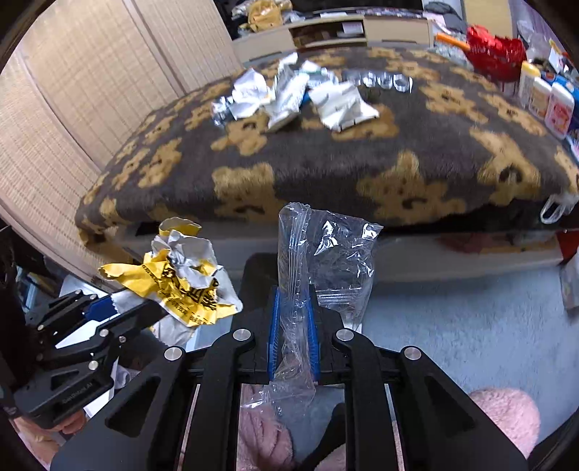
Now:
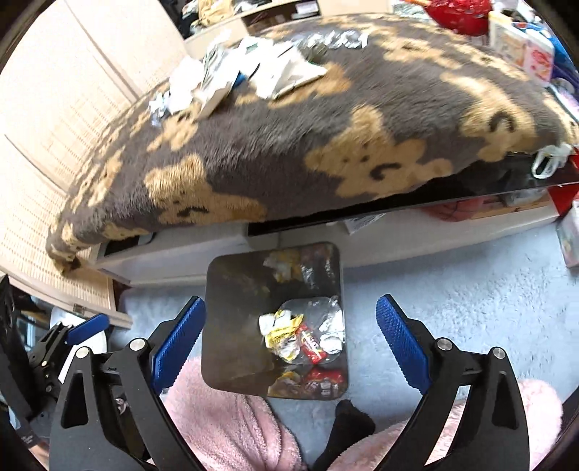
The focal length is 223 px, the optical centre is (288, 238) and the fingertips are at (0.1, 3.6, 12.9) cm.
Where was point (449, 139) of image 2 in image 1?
[468, 184]
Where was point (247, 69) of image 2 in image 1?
[315, 97]
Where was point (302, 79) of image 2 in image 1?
[360, 117]
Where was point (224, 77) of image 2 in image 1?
[292, 99]
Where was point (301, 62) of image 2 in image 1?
[361, 102]
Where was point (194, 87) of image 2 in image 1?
[262, 101]
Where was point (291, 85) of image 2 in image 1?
[352, 122]
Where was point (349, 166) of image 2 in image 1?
[388, 195]
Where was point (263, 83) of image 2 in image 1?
[329, 114]
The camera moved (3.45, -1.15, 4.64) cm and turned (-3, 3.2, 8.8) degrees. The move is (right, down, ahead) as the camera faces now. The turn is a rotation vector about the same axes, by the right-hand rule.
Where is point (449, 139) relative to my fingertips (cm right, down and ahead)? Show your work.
Match in image 1: (468, 184)
Lens distortion: too large to triangulate
Estimated depth ≈ 13.4 cm
Right of the camera ≈ 13.2 cm
Down from the camera ≈ -8.1 cm
Offset = (right, down, depth) - fingertips = (13.2, -8.1, 13.4) - (0.1, 3.6, 12.9) = (13.1, -11.7, 0.5) cm
Would closing now pinch that exact spot? no
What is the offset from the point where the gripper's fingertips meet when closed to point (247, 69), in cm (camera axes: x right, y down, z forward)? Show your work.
Match in image 1: (315, 97)
Lens distortion: too large to triangulate
Estimated depth ≈ 21.5 cm
Right of the camera ≈ -5.2 cm
Down from the camera ≈ -21.0 cm
Offset = (right, down, depth) - fingertips = (-5.2, -21.0, 21.5) - (0.1, 3.6, 12.9) = (-5.3, -24.6, 8.6) cm
Would closing now pinch that exact spot? no
